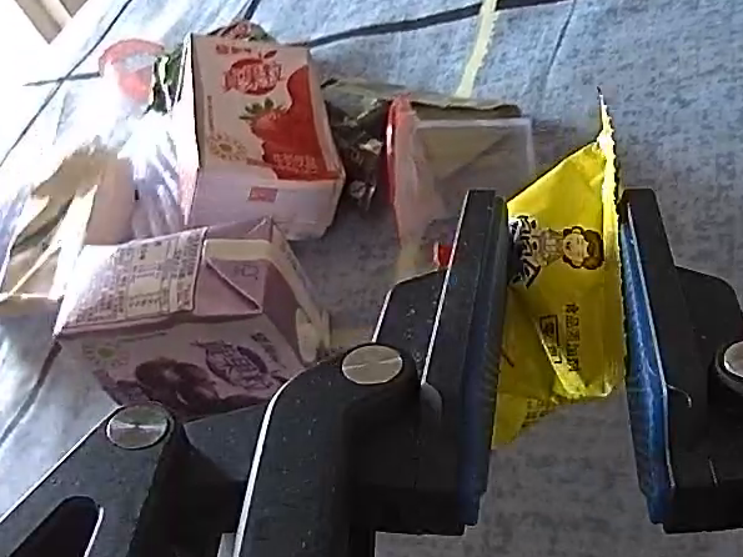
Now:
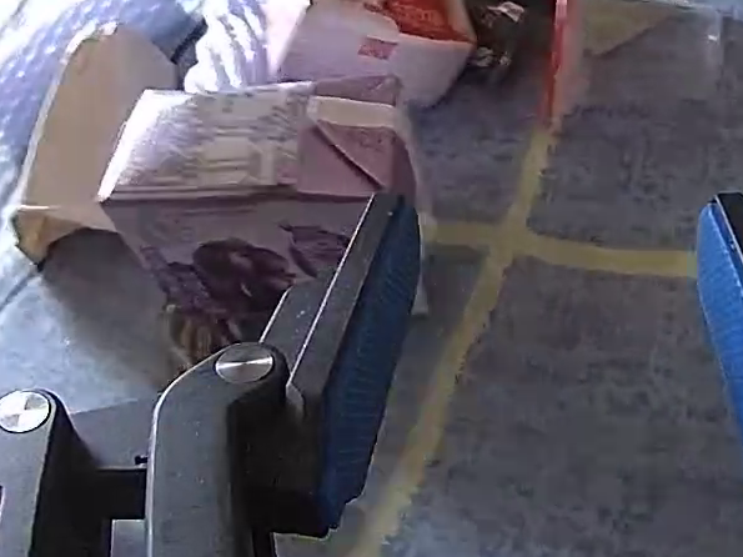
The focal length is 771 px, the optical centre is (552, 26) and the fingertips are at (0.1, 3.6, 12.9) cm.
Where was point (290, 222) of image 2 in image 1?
[199, 340]
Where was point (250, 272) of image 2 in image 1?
[181, 384]
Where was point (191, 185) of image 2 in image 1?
[120, 317]
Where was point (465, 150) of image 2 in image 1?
[352, 268]
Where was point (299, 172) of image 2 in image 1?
[195, 301]
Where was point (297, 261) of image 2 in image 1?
[214, 371]
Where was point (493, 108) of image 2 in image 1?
[371, 230]
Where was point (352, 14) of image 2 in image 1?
[238, 169]
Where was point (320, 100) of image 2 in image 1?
[210, 242]
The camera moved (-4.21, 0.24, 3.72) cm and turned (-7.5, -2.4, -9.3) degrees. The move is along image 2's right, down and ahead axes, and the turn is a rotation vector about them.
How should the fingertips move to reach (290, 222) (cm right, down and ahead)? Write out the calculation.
Match in image 1: (199, 340)
Lens distortion: too large to triangulate
Depth: about 15.7 cm
Right of the camera: about -5.7 cm
Down from the camera: about 4.3 cm
From the fingertips = (right, down, depth) - fingertips = (-5.7, 4.3, 15.7) - (0.1, 3.6, 12.9) = (-5.8, 0.7, 2.8) cm
Is that point where the fingertips would close? no
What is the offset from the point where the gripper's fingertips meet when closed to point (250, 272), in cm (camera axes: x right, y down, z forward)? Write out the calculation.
Match in image 1: (181, 384)
Lens distortion: too large to triangulate
Depth: about 16.8 cm
Right of the camera: about -7.2 cm
Down from the camera: about 5.9 cm
From the fingertips = (right, down, depth) - fingertips = (-7.2, 5.9, 16.8) - (0.1, 3.6, 12.9) = (-7.3, 2.3, 3.9) cm
Is that point where the fingertips would close? no
